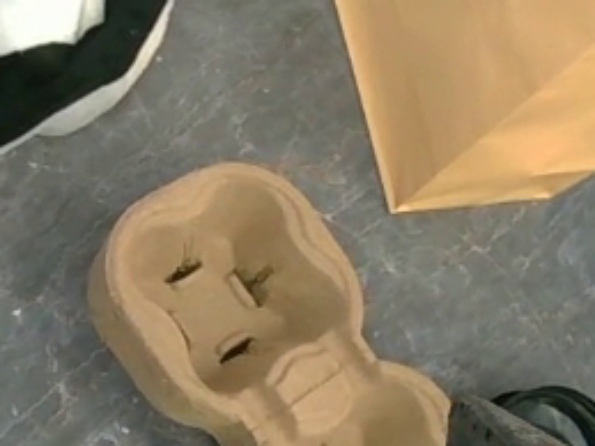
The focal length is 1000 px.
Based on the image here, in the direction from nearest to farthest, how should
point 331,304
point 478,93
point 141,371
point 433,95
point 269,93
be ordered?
1. point 141,371
2. point 331,304
3. point 478,93
4. point 433,95
5. point 269,93

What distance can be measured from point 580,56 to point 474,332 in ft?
0.62

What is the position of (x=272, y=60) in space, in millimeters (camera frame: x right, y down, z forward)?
(-16, -91, 575)

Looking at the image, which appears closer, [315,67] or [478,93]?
[478,93]

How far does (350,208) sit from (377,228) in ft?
0.06

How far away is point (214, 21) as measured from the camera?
0.57 m

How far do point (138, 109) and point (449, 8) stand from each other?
0.541 feet

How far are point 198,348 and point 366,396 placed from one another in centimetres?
7.9

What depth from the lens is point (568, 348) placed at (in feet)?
1.90

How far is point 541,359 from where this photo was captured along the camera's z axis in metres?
0.57

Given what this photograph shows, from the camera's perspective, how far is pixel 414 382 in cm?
44.7

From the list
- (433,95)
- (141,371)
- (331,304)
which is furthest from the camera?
(433,95)

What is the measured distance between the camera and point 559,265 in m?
0.60

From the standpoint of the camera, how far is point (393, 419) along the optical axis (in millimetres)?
457

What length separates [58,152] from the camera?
1.652 ft

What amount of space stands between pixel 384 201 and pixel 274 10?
0.422 ft

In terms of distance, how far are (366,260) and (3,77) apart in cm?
21.8

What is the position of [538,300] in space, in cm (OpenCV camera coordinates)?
(13.5, 4.5, 58.5)

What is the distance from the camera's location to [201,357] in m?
0.45

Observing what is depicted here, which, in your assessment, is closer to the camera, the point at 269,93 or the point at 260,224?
the point at 260,224

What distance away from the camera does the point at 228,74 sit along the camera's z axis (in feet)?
1.84

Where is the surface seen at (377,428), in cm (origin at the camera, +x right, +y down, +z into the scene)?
(3.6, 9.6, 46.4)

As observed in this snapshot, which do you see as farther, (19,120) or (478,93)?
(478,93)
